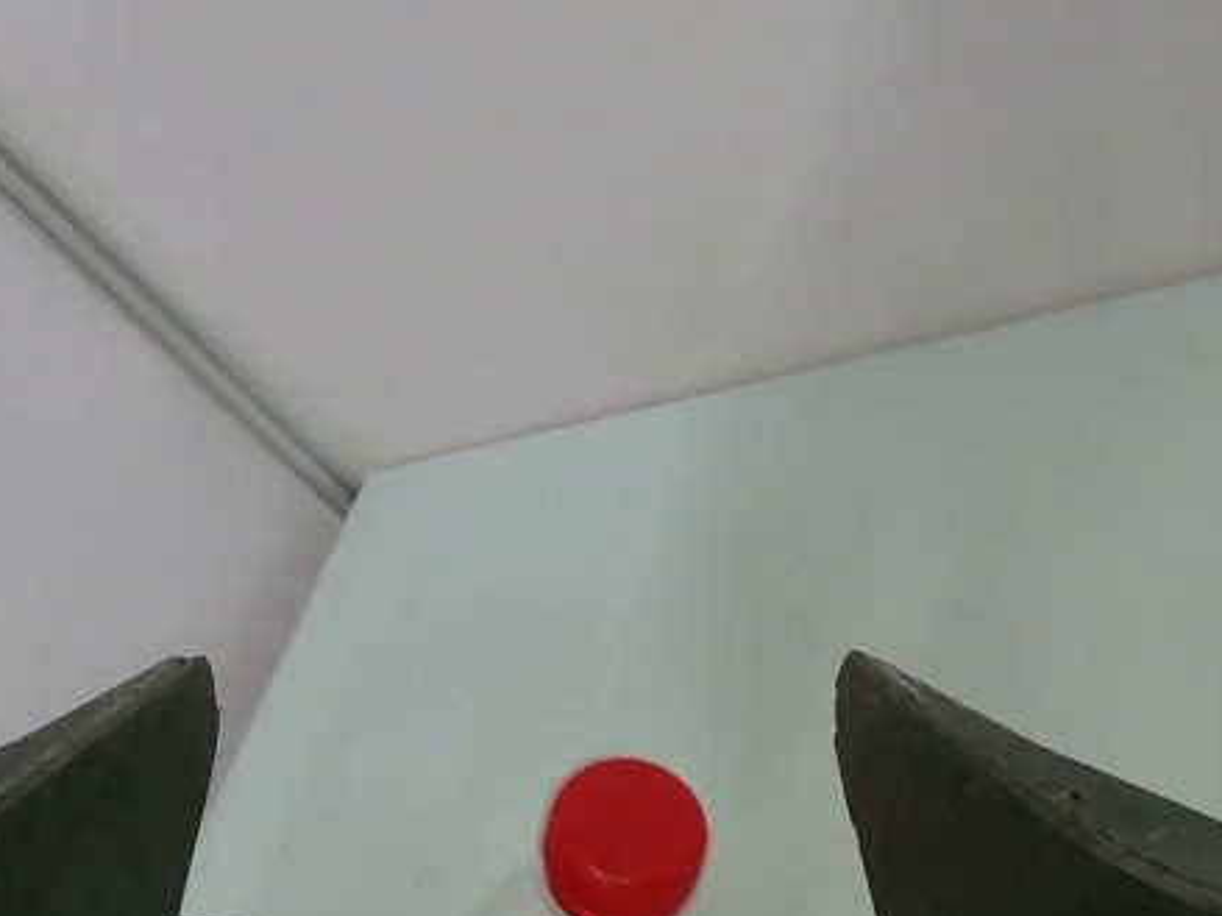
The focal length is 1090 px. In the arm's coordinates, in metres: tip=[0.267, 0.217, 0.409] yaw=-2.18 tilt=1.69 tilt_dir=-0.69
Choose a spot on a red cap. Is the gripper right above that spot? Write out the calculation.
Red cap: at (624, 833)
Where the gripper would land: below the picture
Offset right in the picture ≈ -0.021 m
Offset up in the picture ≈ 0.018 m
Picture right, in the arm's axes = (cos(yaw), sin(yaw)) = (cos(-2.18), sin(-2.18)) = (-0.572, -0.820)
Picture up, in the arm's axes = (-sin(yaw), cos(yaw)) = (0.820, -0.572)
Move = offset right × picture right + offset up × picture up = -0.021 × (-0.572, -0.820) + 0.018 × (0.820, -0.572) = (0.027, 0.007) m
Target = tip + move = (0.267, 0.217) + (0.027, 0.007) = (0.294, 0.224) m
Distance to move = √(0.027² + 0.007²) = 0.028 m
Lined up (within 0.02 m)? 0.028 ≥ 0.02, so no
